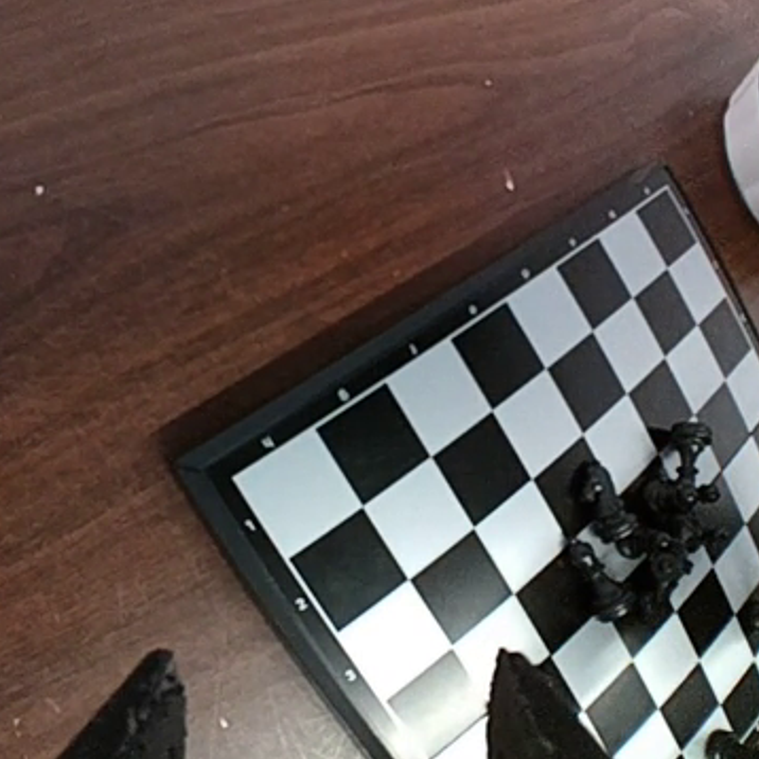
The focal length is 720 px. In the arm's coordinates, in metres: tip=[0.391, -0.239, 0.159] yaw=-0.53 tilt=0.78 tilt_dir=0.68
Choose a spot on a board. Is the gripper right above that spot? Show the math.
Board: at (393, 509)
Going straight down, the gripper lands at: (196, 593)
Gap right in the picture ≈ 0.066 m
Gap up in the picture ≈ 0.030 m
Picture right, in the arm's axes = (cos(yaw), sin(yaw)) = (cos(-0.53), sin(-0.53)) = (0.863, -0.506)
Picture up, in the arm's axes = (-sin(yaw), cos(yaw)) = (0.506, 0.863)
Move = gap right * picture right + gap up * picture up = 0.066 * (0.863, -0.506) + 0.030 * (0.506, 0.863) = (0.072, -0.008) m
Target = tip + move = (0.391, -0.239) + (0.072, -0.008) = (0.463, -0.247) m
Distance to move = sqrt(0.072^2 + (-0.008)^2) = 0.072 m
Lined up (within 0.02 m)? 0.072 >= 0.02, so no
